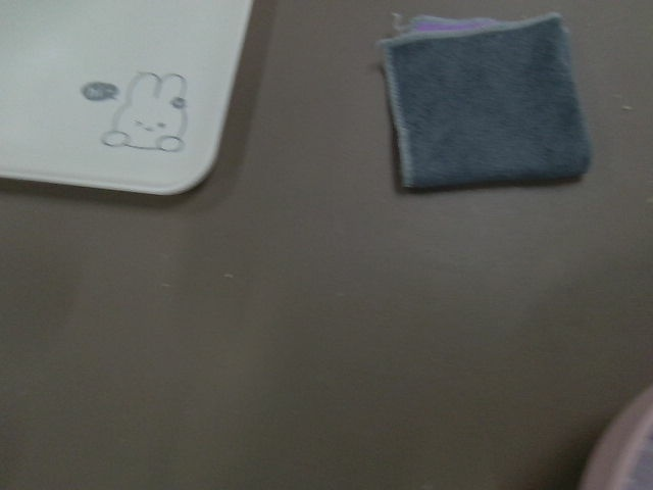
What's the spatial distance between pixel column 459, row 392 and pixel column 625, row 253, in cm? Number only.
13.7
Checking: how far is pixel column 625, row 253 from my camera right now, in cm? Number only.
29.5
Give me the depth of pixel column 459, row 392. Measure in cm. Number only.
28.0
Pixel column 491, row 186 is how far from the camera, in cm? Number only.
31.3
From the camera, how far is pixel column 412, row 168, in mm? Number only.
311
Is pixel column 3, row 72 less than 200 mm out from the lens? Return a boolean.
false
